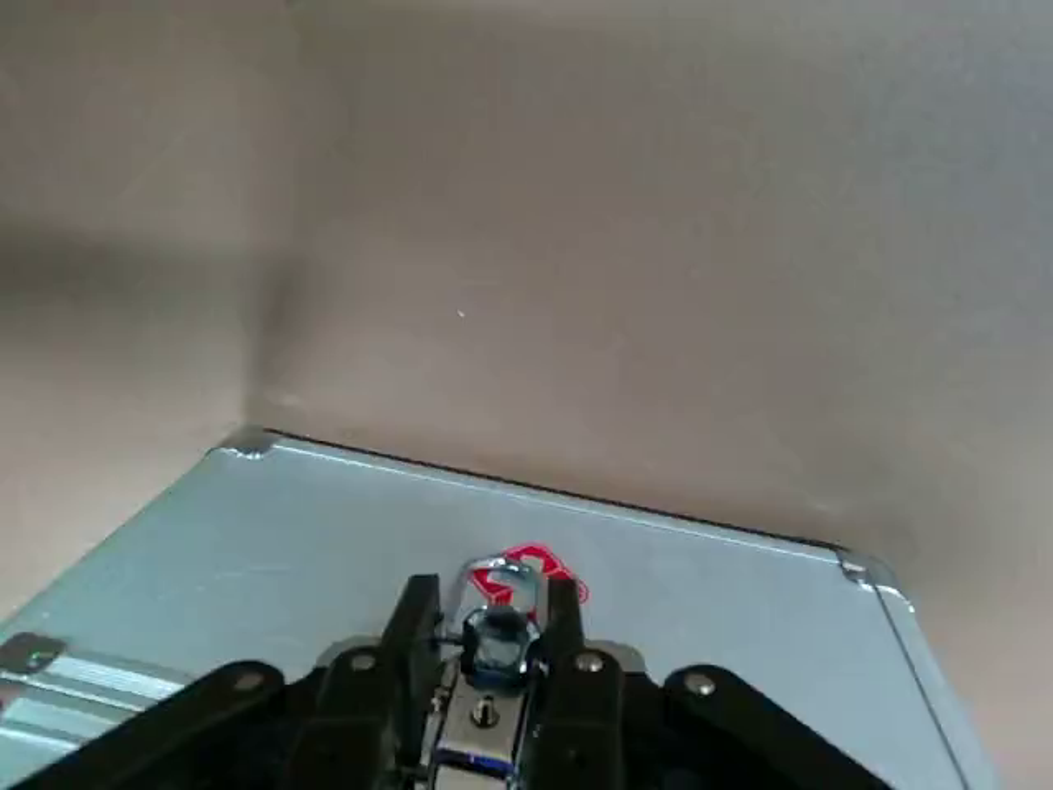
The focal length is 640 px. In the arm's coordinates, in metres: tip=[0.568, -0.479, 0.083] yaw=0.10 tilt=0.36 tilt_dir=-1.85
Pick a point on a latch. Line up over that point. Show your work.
Latch: at (496, 637)
Going straight down, the gripper lands at: (495, 611)
Gap right in the image ~ 0.004 m
Gap up in the image ~ 0.012 m (as if seen from straight overhead; perspective puts the point's pixel below the landing spot)
Image right, in the arm's axes = (cos(yaw), sin(yaw)) = (cos(0.10), sin(0.10)) = (0.995, 0.100)
Image up, in the arm's axes = (-sin(yaw), cos(yaw)) = (-0.100, 0.995)
Move = gap right * image right + gap up * image up = 0.004 * (0.995, 0.100) + 0.012 * (-0.100, 0.995) = (0.003, 0.012) m
Target = tip + move = (0.568, -0.479) + (0.003, 0.012) = (0.571, -0.467) m
Distance to move = sqrt(0.003**2 + 0.012**2) = 0.012 m
Already lined up (within 0.02 m)? 0.012 < 0.02, so yes
